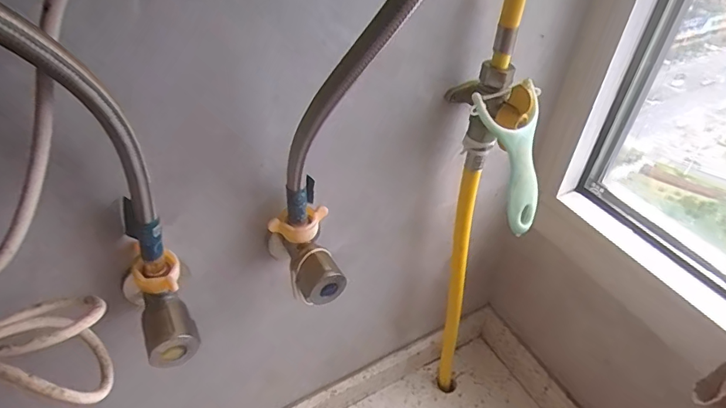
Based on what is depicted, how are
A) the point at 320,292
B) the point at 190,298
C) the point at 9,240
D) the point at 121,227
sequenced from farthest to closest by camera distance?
1. the point at 190,298
2. the point at 320,292
3. the point at 121,227
4. the point at 9,240

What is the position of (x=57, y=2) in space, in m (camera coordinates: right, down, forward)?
(-0.121, -0.080, 0.183)

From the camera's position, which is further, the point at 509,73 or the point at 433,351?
the point at 433,351

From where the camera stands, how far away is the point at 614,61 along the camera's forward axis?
1.366 ft

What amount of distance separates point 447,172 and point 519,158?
0.104 m

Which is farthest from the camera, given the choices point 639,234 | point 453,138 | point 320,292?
point 639,234

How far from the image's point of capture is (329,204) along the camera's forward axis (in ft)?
1.285

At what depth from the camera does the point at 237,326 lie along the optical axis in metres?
0.444

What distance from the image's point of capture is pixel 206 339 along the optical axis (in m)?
0.430

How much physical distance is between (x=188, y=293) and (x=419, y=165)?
8.88 inches

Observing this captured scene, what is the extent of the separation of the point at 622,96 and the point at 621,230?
0.139 metres

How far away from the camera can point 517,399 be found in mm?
645

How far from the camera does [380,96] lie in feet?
1.161

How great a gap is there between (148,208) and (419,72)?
220 millimetres

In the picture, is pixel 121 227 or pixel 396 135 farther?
pixel 396 135

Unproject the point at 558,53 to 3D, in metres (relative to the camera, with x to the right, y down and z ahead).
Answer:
(0.180, -0.138, 0.426)

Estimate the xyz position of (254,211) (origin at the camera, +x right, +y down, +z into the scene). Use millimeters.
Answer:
(-85, 6, 361)

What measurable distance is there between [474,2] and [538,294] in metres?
0.388

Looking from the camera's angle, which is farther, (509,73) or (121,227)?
(509,73)

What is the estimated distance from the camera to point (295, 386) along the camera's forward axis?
556mm

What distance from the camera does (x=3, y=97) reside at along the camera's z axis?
28.0 cm

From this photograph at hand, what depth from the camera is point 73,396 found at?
261 millimetres

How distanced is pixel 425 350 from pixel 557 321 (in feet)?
0.597
